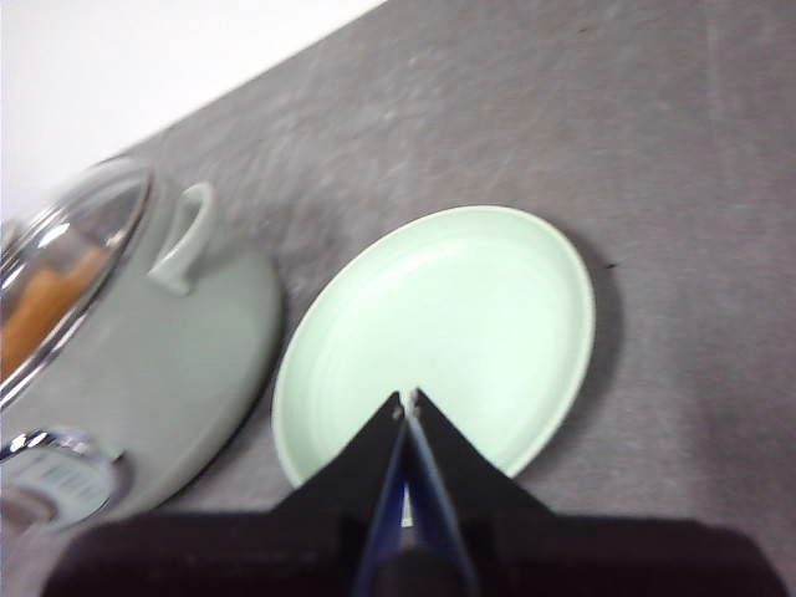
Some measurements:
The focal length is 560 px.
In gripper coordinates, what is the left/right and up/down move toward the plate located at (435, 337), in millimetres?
right 17 / down 73
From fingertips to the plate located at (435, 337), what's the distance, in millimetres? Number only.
205
